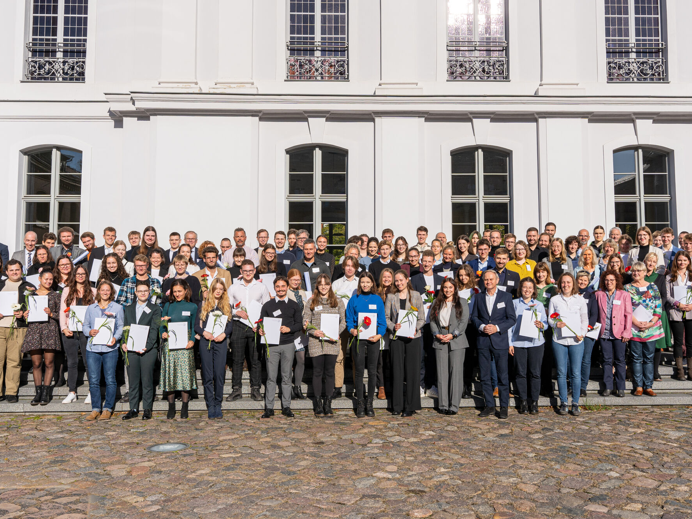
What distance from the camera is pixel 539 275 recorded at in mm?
7554

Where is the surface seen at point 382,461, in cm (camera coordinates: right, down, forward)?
(33, 183, 516)

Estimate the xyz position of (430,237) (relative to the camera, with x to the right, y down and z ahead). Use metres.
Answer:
(1.80, -0.47, 12.20)

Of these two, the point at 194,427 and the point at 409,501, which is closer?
the point at 409,501

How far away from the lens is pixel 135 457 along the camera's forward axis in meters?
5.33

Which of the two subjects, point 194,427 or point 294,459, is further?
point 194,427

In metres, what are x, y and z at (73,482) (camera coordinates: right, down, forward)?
(-2.23, 1.82, 4.66)

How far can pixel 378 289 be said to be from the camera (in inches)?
287

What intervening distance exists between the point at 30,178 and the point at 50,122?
1.32 meters

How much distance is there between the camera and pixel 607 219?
40.7 feet

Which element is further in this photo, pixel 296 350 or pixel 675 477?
pixel 296 350

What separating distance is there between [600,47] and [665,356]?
7250 mm

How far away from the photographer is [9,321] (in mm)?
7459

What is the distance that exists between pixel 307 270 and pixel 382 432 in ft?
9.91

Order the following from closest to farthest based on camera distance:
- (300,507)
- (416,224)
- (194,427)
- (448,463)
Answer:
(300,507) < (448,463) < (194,427) < (416,224)

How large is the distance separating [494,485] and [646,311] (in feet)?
14.1

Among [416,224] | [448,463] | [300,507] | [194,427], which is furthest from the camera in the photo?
[416,224]

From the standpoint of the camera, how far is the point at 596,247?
9647 millimetres

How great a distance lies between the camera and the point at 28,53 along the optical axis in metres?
12.7

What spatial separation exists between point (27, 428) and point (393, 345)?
4.37 metres

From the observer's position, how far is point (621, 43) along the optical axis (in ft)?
42.3

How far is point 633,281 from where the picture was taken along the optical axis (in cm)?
792

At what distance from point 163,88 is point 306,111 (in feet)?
9.84
